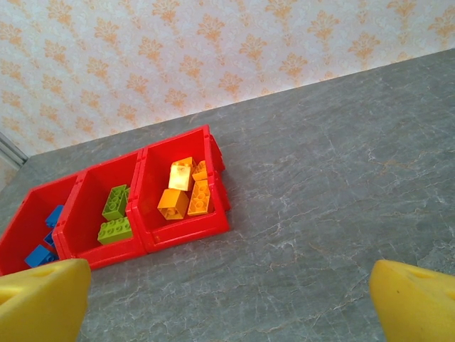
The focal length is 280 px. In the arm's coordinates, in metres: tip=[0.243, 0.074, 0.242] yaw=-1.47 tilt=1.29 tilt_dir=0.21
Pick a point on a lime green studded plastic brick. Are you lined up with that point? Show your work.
Lime green studded plastic brick: pixel (116, 231)
Spot straight below the gripper: below the image
Offset right in the image: about -0.269 m
Offset up in the image: about 0.207 m
Image right, in the arm's axes = (cos(yaw), sin(yaw)) = (cos(-1.47), sin(-1.47)) = (0.101, -0.995)
Image up, in the arm's axes = (-sin(yaw), cos(yaw)) = (0.995, 0.101)
Move = offset right * image right + offset up * image up = -0.269 * (0.101, -0.995) + 0.207 * (0.995, 0.101) = (0.179, 0.289) m
Target = tip + move = (0.243, 0.074) + (0.179, 0.289) = (0.422, 0.363) m
Length of the move = sqrt(0.179^2 + 0.289^2) = 0.340 m
Lined up (within 0.02 m)? 0.340 >= 0.02, so no
